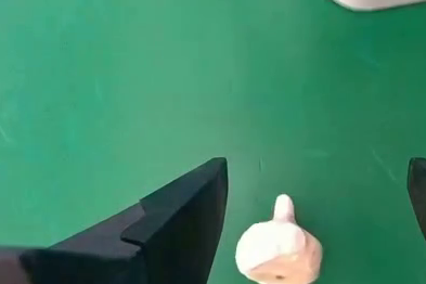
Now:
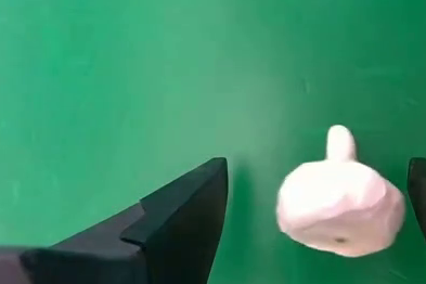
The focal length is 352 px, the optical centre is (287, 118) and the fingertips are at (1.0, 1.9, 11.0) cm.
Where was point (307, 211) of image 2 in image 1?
[255, 256]
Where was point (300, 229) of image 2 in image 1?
[251, 269]
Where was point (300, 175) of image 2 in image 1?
[252, 231]
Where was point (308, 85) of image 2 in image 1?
[262, 164]
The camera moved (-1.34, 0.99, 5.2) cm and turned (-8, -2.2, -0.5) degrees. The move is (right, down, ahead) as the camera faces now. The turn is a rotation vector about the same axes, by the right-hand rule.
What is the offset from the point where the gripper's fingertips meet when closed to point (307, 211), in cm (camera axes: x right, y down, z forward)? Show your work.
In image 1: (255, 256)
Lens distortion: small
Without the rotation = (255, 256) rotated by (8, 2.2, 0.5) degrees = (269, 201)
Disparity in x = 269 − 307 = -38 px
Pixels from centre = 269 − 287 = -18 px
Depth = (focal length × move right − pixels from centre × move ahead) ÷ disparity = (352 × (-1.34) − (-18) × 5.2) ÷ (-38) = (-471.68 − (-93.6)) ÷ (-38) = -378.08 ÷ (-38) = 9.9 cm
Right of the camera = (x − centre x) × depth ÷ focal length = (307 − 287) × 9.9 ÷ 352 = 0.6 cm
Down from the camera = (y − centre y) × depth ÷ focal length = (211 − 118) × 9.9 ÷ 352 = 2.6 cm
Offset = (right, down, depth) − fingertips = (0.6, 2.6, 9.9) − (1.0, 1.9, 11.0) = (-0.4, 0.7, -1.1) cm
Between the fingers? yes
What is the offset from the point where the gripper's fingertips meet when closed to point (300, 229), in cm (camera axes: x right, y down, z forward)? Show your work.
In image 1: (251, 269)
Lens distortion: small
Without the rotation = (251, 269) rotated by (8, 2.2, 0.5) degrees = (265, 213)
Disparity in x = 265 − 300 = -35 px
Pixels from centre = 265 − 287 = -22 px
Depth = (focal length × move right − pixels from centre × move ahead) ÷ disparity = (352 × (-1.34) − (-22) × 5.2) ÷ (-35) = (-471.68 − (-114.4)) ÷ (-35) = -357.28 ÷ (-35) = 10.2 cm
Right of the camera = (x − centre x) × depth ÷ focal length = (300 − 287) × 10.2 ÷ 352 = 0.4 cm
Down from the camera = (y − centre y) × depth ÷ focal length = (229 − 118) × 10.2 ÷ 352 = 3.2 cm
Offset = (right, down, depth) − fingertips = (0.4, 3.2, 10.2) − (1.0, 1.9, 11.0) = (-0.6, 1.3, -0.8) cm
Between the fingers? yes
